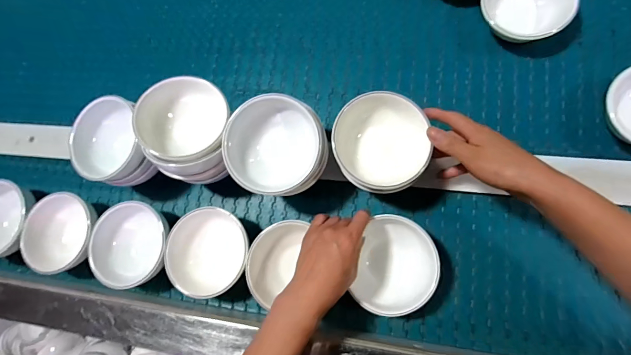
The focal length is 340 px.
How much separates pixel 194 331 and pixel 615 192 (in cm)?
56.0

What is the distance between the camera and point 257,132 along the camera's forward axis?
43.0 centimetres

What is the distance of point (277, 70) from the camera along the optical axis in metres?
0.536

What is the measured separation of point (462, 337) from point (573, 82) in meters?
0.365

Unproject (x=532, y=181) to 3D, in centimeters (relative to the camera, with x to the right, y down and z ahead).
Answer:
(20.0, 0.4, 31.3)

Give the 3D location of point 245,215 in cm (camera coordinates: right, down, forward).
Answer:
(-10.3, 5.6, 49.8)

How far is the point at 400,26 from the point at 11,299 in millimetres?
693

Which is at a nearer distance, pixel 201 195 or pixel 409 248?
pixel 409 248

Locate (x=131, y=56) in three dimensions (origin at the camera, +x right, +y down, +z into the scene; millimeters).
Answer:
(-326, -214, 601)

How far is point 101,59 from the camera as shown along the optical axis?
0.605 meters

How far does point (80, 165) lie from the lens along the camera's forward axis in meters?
0.461

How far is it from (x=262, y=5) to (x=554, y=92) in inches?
18.13

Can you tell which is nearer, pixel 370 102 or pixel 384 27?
pixel 370 102

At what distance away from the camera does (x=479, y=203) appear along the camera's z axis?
446 millimetres

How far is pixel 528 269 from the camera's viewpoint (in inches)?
16.43

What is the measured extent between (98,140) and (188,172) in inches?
6.14

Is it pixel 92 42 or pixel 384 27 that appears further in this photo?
pixel 92 42

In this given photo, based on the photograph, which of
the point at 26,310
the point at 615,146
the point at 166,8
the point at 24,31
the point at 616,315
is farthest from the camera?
the point at 24,31

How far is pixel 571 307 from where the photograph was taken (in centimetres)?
39.9

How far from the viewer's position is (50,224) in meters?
0.522

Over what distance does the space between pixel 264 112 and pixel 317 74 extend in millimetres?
142

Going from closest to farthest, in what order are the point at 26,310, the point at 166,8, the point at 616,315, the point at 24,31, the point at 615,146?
the point at 616,315 → the point at 615,146 → the point at 26,310 → the point at 166,8 → the point at 24,31

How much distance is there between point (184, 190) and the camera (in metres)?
0.519
